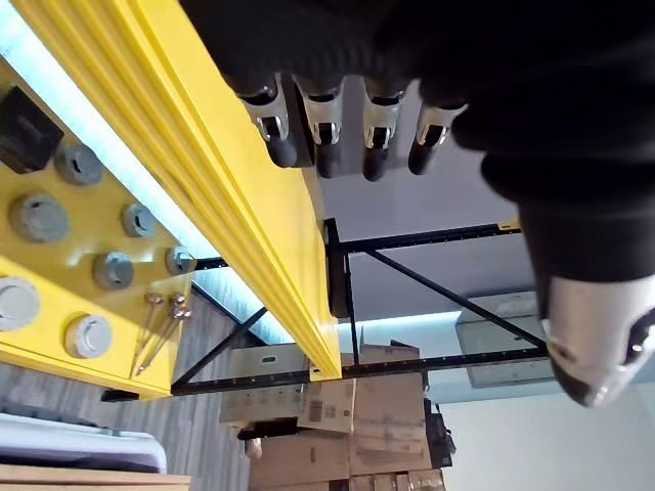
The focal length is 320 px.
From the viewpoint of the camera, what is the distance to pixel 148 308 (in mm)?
797

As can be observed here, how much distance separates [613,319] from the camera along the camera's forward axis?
0.062 metres

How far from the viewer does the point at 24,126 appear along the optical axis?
49.9 centimetres

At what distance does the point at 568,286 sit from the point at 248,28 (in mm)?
80

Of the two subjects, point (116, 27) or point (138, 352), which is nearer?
point (116, 27)

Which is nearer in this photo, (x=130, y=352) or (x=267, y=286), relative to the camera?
(x=267, y=286)

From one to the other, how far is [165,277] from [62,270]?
29.6 cm

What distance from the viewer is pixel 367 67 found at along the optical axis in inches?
2.54

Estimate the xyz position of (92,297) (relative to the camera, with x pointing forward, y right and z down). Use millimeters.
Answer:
(636, -482, 62)

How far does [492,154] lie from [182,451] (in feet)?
4.853

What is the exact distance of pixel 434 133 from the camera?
0.535 feet

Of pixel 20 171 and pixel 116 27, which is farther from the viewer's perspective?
pixel 20 171

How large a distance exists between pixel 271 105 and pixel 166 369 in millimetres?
917

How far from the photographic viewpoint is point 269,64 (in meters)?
0.071

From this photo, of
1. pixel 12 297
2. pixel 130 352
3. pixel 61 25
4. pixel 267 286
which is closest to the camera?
pixel 61 25

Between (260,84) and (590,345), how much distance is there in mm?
102

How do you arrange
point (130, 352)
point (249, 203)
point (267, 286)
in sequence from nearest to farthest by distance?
point (249, 203)
point (267, 286)
point (130, 352)

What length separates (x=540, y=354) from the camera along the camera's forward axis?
0.945 metres

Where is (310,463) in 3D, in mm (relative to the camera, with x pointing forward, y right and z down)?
(1658, -129, 1022)

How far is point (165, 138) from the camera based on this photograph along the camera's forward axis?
7.20 inches

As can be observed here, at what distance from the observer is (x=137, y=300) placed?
76.2 centimetres

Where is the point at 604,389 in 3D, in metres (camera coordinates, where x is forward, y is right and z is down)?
(0.073, 0.061, 0.028)

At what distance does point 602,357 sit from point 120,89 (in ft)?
0.709
